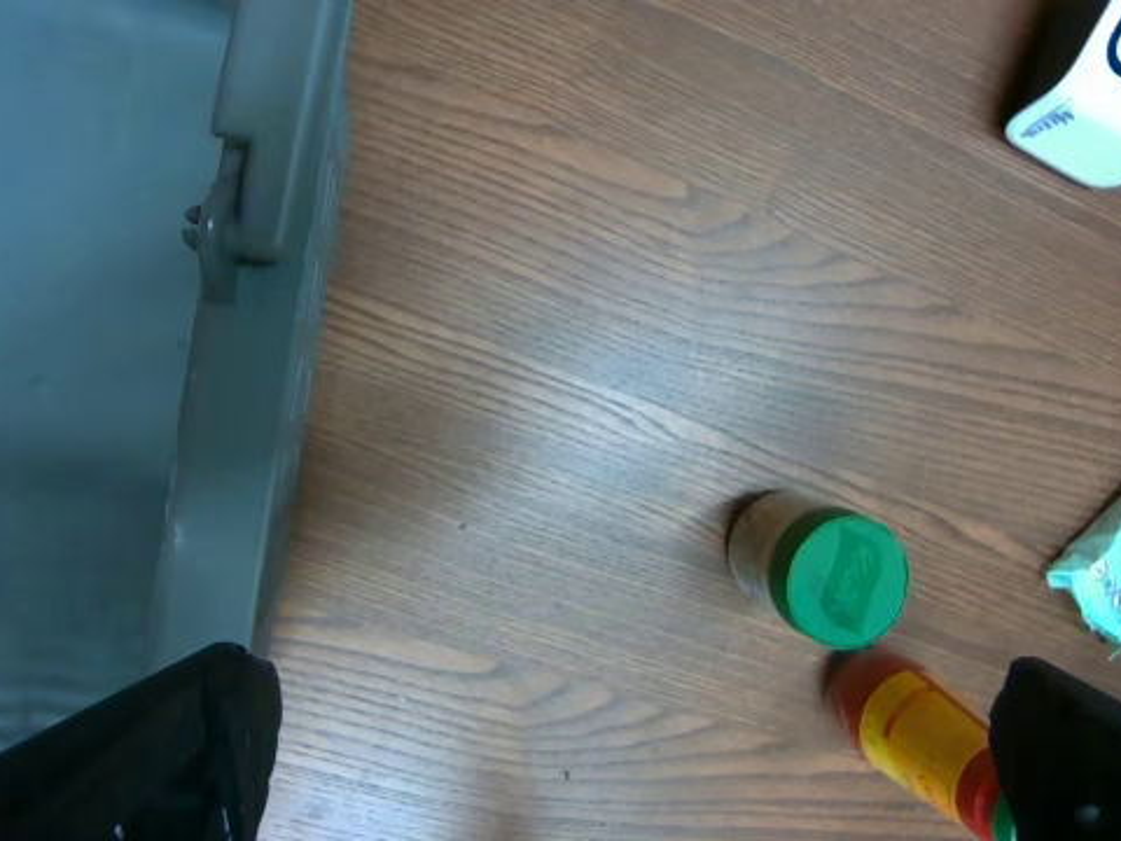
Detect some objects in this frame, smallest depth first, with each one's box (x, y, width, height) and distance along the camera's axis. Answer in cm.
- jar with green lid: [726, 491, 185, 158]; 36.4 cm
- red and yellow bottle: [829, 652, 185, 189]; 40.0 cm

